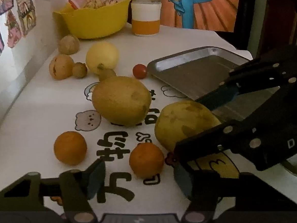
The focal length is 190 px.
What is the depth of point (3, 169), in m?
0.155
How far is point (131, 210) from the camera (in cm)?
13.5
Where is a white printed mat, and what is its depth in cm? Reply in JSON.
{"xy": [40, 118], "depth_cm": 22.2}
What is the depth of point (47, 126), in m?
0.210
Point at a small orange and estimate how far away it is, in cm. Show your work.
Pixel: (146, 160)
Opposite edges: (130, 167), (162, 152)
Size in the image = √((162 - 130)² + (167 - 152)²) = 35 px
Real size ≈ 2.9 cm
Depth = focal length · real size / size in the image = 190 · 2.9 / 35 = 15.7 cm
